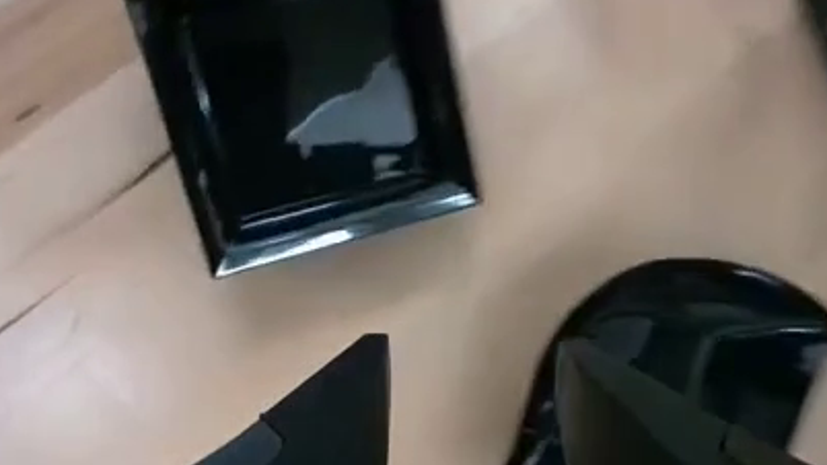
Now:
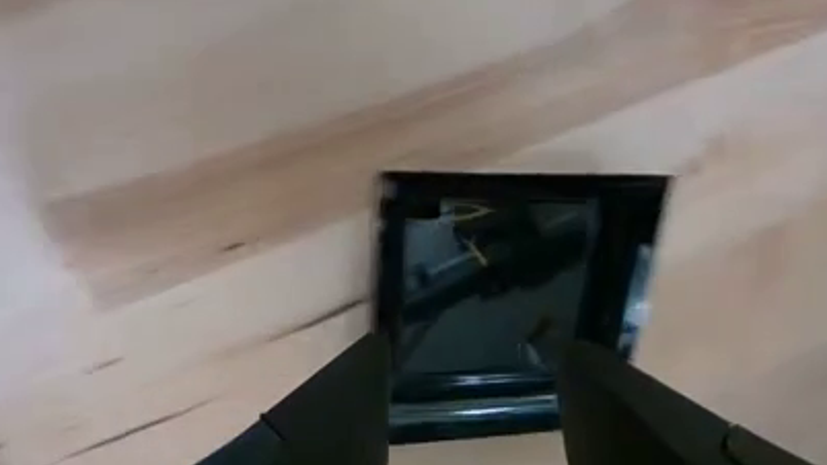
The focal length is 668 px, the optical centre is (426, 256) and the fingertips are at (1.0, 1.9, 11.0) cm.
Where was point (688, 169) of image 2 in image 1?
out of view
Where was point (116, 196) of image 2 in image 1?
out of view
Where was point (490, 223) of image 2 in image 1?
[274, 33]
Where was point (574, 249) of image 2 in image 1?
[375, 43]
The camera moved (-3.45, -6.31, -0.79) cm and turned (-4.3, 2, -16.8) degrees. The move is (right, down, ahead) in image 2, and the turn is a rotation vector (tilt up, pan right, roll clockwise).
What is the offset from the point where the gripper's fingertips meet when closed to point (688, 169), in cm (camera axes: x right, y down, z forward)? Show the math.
Same point in image 1: out of view, so can't triangulate
Estimated depth ≈ 16.3 cm
Right of the camera = (x − centre x) × depth / focal length = (688 − 426) × 16.3 / 668 = 6.4 cm
Down from the camera = (y − centre y) × depth / focal length = (169 − 256) × 16.3 / 668 = -2.1 cm
From the fingertips = (right, down, depth) − fingertips = (6.4, -2.1, 16.3) − (1.0, 1.9, 11.0) = (5.4, -4.0, 5.3) cm
Would the fingertips close on that exact spot? no
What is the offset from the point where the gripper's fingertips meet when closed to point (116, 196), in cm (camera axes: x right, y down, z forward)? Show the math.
Same point in image 1: out of view, so can't triangulate
Estimated depth ≈ 13.3 cm
Right of the camera = (x − centre x) × depth / focal length = (116 − 426) × 13.3 / 668 = -6.2 cm
Down from the camera = (y − centre y) × depth / focal length = (196 − 256) × 13.3 / 668 = -1.2 cm
From the fingertips = (right, down, depth) − fingertips = (-6.2, -1.2, 13.3) − (1.0, 1.9, 11.0) = (-7.2, -3.1, 2.3) cm
Would the fingertips close on that exact spot? no
